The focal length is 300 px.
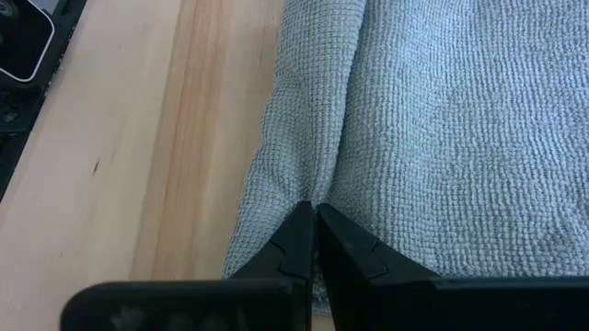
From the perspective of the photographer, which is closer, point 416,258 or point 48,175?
point 416,258

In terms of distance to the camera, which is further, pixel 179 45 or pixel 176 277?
pixel 179 45

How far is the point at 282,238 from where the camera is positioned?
2.94 inches

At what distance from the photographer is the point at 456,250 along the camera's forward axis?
107mm

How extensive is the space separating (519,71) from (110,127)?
0.19m

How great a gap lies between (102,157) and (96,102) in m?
0.04

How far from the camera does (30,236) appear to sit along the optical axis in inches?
5.13

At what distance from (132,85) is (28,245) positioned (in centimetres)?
8.9

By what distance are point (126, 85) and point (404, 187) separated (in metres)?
0.15

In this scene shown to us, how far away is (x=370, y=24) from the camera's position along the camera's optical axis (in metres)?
0.12

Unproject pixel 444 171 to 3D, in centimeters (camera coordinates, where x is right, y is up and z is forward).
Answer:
(5.9, -0.2, 11.6)

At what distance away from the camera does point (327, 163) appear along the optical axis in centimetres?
10.9

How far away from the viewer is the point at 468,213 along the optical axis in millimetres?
110

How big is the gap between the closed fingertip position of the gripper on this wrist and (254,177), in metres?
0.03

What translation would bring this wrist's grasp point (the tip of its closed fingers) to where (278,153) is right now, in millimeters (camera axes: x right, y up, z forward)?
(-17, 24, 4)

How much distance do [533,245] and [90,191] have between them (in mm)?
183

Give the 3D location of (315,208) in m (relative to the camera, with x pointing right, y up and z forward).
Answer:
(0.007, -0.014, 0.103)

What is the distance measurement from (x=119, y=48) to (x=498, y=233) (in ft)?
0.68

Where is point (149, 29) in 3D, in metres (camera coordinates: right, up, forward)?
(-0.084, 0.079, 0.171)

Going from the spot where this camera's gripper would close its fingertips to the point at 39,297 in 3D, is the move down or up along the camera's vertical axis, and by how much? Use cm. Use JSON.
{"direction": "down", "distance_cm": 3.5}

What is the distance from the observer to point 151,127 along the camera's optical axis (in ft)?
0.48

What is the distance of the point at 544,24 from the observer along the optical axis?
0.443 feet

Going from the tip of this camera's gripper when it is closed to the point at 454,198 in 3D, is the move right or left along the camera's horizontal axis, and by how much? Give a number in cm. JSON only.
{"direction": "right", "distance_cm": 5.0}

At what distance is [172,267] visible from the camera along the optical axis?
11.8 cm
